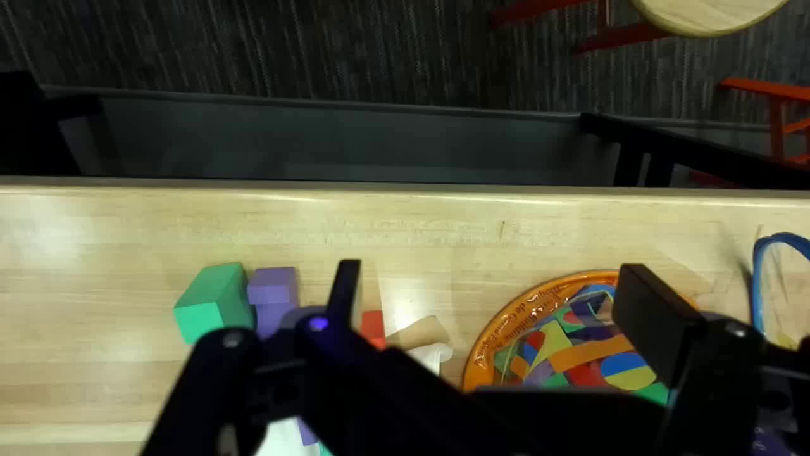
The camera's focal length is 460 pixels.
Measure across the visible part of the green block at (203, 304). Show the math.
Actual span ≈ 6.8 cm
Endpoints: (173, 312), (245, 293)
Apparent span = √((245 - 173)² + (312 - 293)²) = 74 px
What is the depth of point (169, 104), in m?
1.38
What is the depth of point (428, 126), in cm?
143.8
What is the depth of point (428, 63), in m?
1.37
